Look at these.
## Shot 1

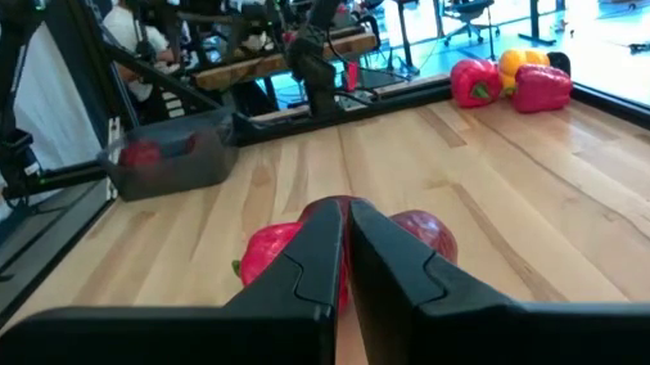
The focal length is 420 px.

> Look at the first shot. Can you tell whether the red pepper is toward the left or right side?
right
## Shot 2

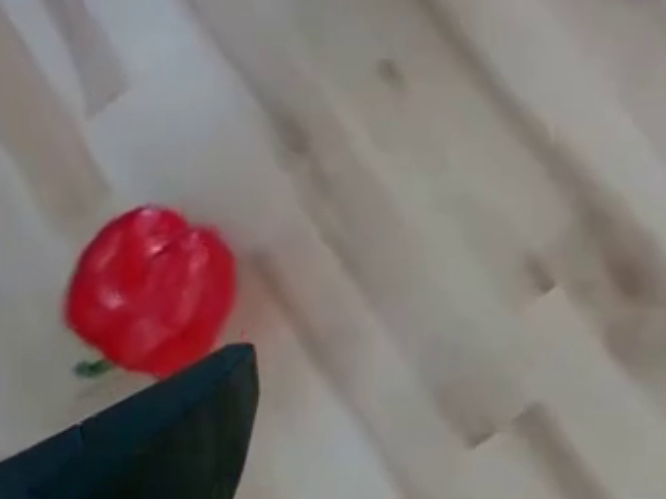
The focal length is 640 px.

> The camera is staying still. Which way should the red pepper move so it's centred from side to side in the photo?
right
